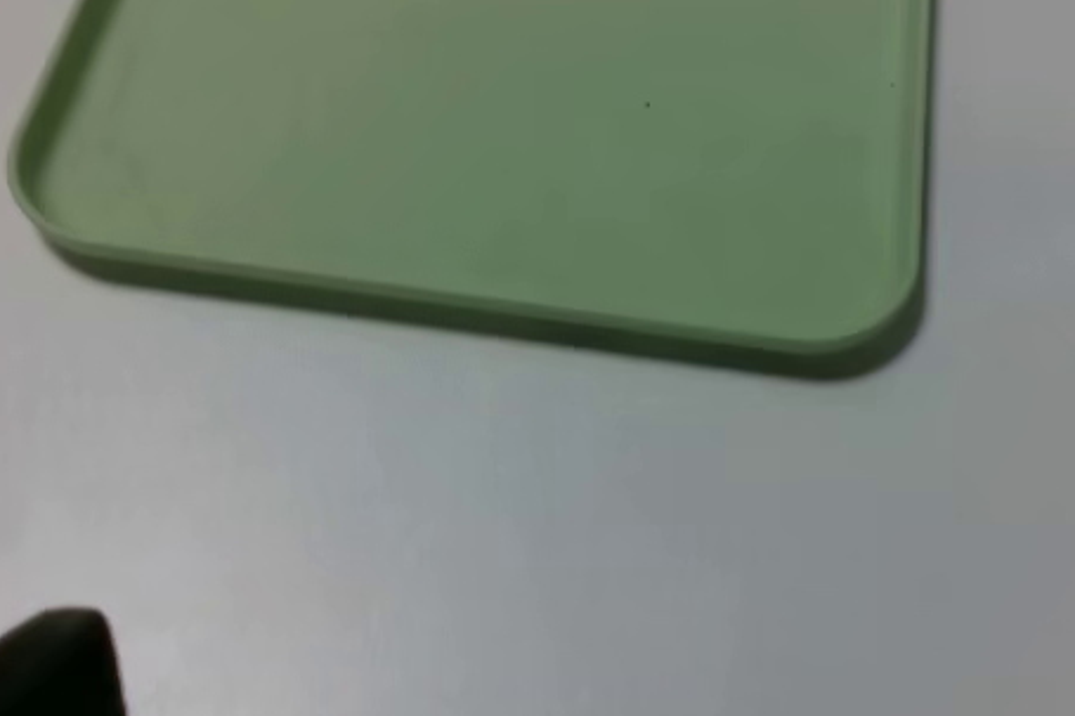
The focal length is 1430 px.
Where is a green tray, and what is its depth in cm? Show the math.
Location: (511, 50)
Edge pixels: (67, 37), (927, 72)
Apparent size = √((927 − 67)² + (72 − 37)²) = 861 px
True size ≈ 26.9 cm
Distance = focal length × true size / apparent size = 1430 × 26.9 / 861 = 44.7 cm
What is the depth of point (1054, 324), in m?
0.419
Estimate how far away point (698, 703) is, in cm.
35.3
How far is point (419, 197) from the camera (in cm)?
42.6
